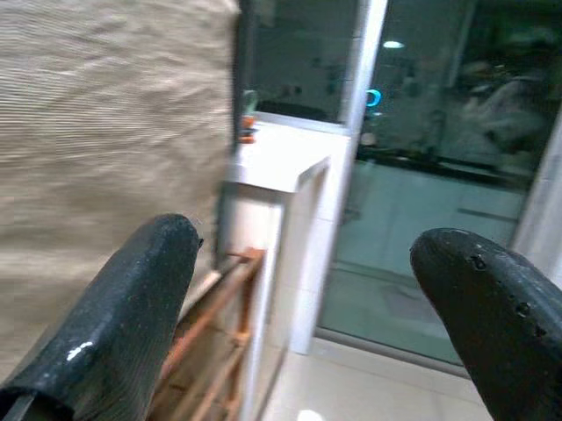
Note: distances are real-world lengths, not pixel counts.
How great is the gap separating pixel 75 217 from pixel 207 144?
18.7cm

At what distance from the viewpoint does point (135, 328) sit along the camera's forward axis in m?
0.063

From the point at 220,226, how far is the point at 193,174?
0.462 ft

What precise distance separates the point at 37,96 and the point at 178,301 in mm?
181

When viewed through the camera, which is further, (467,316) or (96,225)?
(96,225)

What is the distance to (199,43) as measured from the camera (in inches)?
13.86

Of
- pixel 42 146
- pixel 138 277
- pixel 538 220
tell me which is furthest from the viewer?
pixel 538 220

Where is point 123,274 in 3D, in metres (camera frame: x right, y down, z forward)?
(-0.029, 0.012, 0.066)

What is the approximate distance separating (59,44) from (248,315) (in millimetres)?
603

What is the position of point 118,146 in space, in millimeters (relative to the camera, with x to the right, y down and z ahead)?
(-119, -47, 264)

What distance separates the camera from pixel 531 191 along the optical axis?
0.992m

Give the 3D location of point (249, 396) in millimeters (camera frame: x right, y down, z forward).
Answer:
(-66, 409, 795)

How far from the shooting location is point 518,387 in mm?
66

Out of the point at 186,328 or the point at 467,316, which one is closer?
the point at 467,316

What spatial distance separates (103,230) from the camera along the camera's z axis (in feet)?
0.875

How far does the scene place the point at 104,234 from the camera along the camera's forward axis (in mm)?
268

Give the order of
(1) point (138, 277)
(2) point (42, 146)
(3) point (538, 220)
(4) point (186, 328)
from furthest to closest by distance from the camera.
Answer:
(3) point (538, 220), (4) point (186, 328), (2) point (42, 146), (1) point (138, 277)

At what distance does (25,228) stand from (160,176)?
12.5 cm

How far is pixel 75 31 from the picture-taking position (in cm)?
21.6

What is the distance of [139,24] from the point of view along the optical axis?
264mm

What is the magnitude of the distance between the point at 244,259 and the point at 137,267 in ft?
2.005

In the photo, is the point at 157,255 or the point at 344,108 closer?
the point at 157,255

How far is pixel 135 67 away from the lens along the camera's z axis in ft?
0.878
